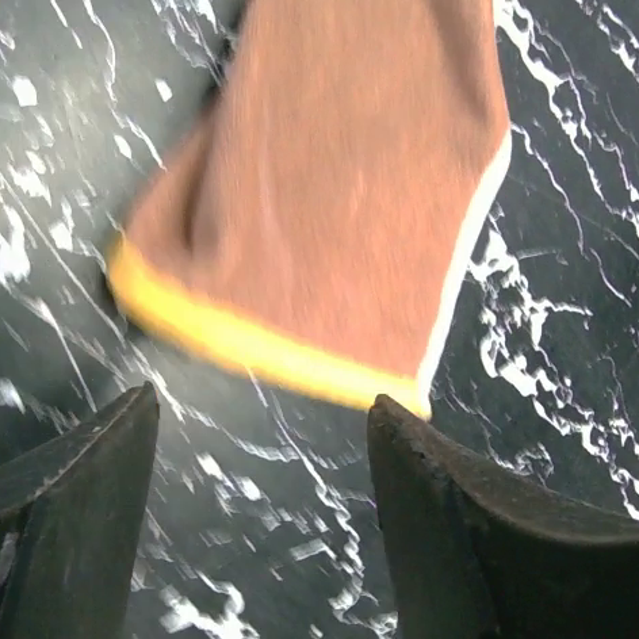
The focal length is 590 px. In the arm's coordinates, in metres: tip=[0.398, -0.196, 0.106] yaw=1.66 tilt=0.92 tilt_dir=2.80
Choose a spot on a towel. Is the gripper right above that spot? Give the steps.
Towel: at (287, 260)
Where the gripper would land: (157, 367)
Error right in the picture: about 0.050 m
Error up in the picture: about 0.042 m
Picture right, in the arm's axes = (cos(yaw), sin(yaw)) = (cos(1.66), sin(1.66)) = (-0.089, 0.996)
Picture up, in the arm's axes = (-sin(yaw), cos(yaw)) = (-0.996, -0.089)
Move = error right * picture right + error up * picture up = 0.050 * (-0.089, 0.996) + 0.042 * (-0.996, -0.089) = (-0.046, 0.046) m
New position = tip + move = (0.398, -0.196) + (-0.046, 0.046) = (0.352, -0.150) m
Distance to move = sqrt((-0.046)^2 + 0.046^2) = 0.065 m
Lined up (within 0.02 m)? 0.065 >= 0.02, so no
